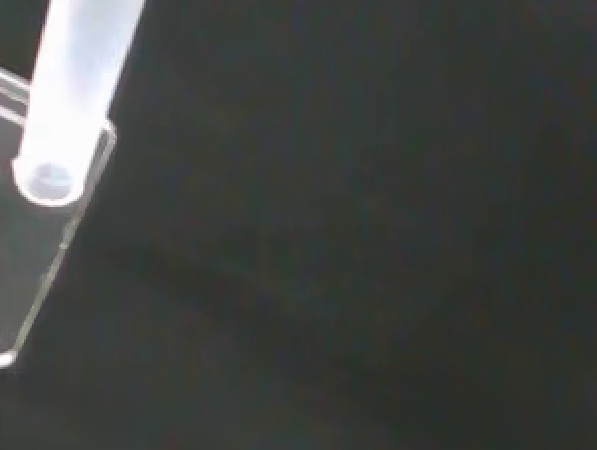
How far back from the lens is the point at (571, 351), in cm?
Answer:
It's roughly 59.0 centimeters from the lens.
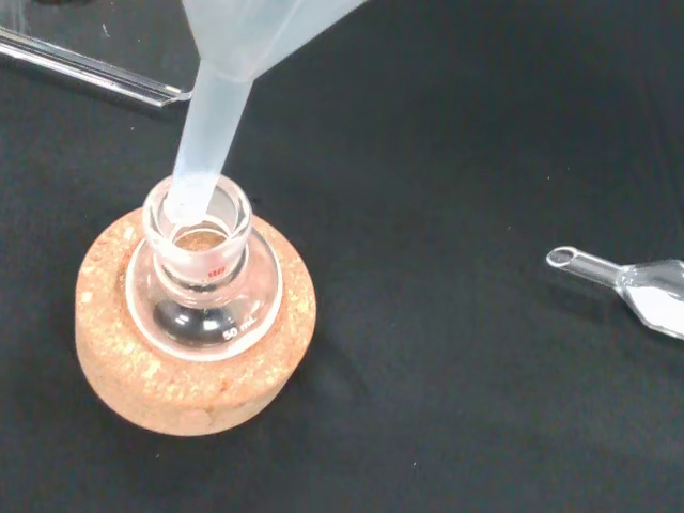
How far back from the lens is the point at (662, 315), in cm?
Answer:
It's roughly 32.5 centimeters from the lens.
